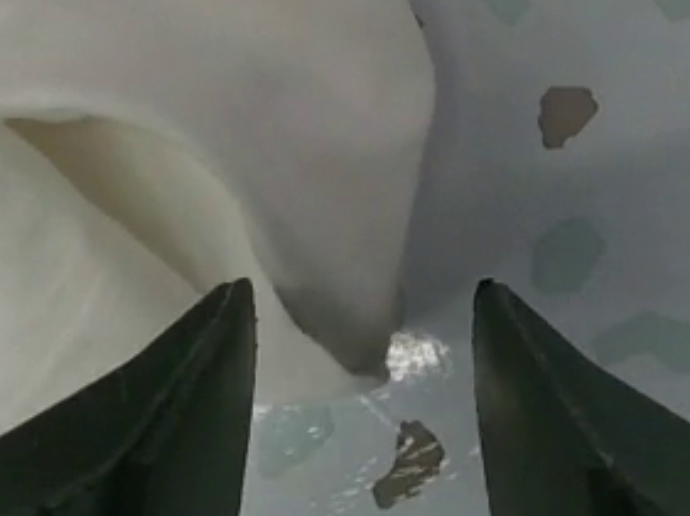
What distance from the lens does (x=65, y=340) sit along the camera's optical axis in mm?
170

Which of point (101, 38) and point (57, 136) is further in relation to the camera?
point (57, 136)

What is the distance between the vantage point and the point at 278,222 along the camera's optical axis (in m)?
0.135

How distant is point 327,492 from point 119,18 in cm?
10.1

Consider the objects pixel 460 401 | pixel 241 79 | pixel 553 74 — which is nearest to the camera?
pixel 241 79

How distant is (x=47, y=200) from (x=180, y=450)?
3.11 inches

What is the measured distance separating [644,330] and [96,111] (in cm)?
9.5

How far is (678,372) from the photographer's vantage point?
0.519 ft

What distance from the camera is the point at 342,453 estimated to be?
182 millimetres

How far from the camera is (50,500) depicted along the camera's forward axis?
0.069 metres

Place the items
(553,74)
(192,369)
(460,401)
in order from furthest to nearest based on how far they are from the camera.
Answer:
(460,401) > (553,74) > (192,369)

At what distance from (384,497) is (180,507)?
9.7 centimetres

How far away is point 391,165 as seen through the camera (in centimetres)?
14.8

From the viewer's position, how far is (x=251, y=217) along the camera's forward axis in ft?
0.428

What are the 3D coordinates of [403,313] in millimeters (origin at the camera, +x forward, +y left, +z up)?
(169, -10, -9)

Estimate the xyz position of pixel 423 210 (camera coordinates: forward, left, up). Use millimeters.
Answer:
(163, -13, 8)

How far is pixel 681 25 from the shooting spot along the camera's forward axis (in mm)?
142

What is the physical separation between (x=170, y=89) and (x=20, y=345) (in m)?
0.071

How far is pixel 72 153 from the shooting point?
0.540 ft

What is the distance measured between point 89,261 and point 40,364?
0.076ft

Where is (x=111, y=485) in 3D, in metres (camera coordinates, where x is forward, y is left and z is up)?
(0.076, 0.018, -0.017)

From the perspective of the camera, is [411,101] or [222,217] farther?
[222,217]

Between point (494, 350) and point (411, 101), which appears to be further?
point (411, 101)
